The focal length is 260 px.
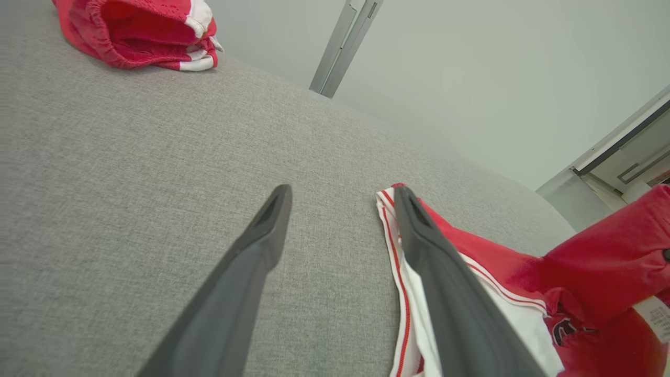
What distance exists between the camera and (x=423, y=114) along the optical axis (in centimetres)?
78.8

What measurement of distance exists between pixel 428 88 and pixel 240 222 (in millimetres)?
706

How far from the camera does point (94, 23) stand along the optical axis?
203 millimetres

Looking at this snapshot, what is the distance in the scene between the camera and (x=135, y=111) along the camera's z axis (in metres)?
0.207

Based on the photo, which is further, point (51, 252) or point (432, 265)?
point (51, 252)

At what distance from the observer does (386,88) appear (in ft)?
2.377

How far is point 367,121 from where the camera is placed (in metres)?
0.421

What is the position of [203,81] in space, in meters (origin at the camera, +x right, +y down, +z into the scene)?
(-0.145, -0.109, 0.278)

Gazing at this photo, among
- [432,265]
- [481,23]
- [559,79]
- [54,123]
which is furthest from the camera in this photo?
[559,79]

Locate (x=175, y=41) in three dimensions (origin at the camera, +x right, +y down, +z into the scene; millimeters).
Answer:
(-166, -144, 259)

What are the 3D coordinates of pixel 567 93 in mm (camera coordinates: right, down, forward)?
(716, -266, 764)

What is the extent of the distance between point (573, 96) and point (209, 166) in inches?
41.10

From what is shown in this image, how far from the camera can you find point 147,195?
165 millimetres

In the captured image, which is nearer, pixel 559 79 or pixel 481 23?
pixel 481 23

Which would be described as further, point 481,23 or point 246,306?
point 481,23

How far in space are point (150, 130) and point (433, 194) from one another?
1.006ft

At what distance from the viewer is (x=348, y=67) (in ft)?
2.240

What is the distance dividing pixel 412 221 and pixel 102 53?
11.53 inches

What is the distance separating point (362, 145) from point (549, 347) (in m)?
0.269

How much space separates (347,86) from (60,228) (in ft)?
2.228

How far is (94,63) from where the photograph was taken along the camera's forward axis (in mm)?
225

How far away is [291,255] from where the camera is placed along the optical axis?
18.4 cm

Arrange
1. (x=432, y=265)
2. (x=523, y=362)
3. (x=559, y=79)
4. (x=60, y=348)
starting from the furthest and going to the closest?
(x=559, y=79)
(x=60, y=348)
(x=432, y=265)
(x=523, y=362)
